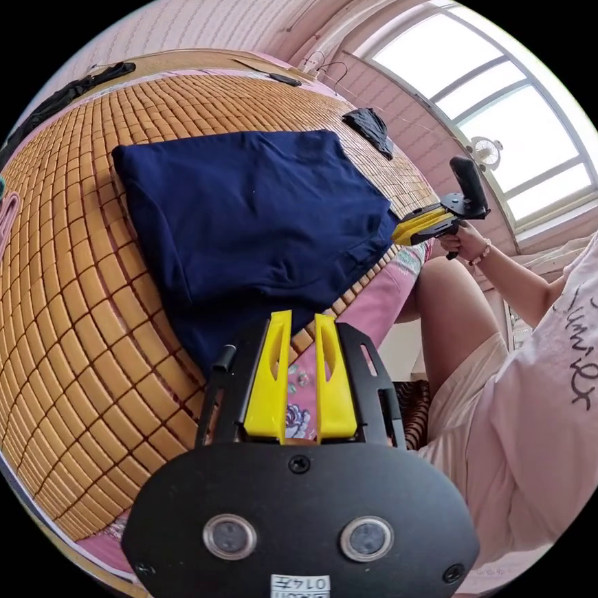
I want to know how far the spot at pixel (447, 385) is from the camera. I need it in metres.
0.280 metres
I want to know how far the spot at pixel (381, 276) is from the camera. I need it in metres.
0.328 metres
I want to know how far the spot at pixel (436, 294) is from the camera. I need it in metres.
0.406 metres
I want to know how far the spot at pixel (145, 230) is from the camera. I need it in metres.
0.167 metres
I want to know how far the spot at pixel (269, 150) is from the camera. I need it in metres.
0.298 metres
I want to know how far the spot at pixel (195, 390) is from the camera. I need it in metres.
0.162 metres
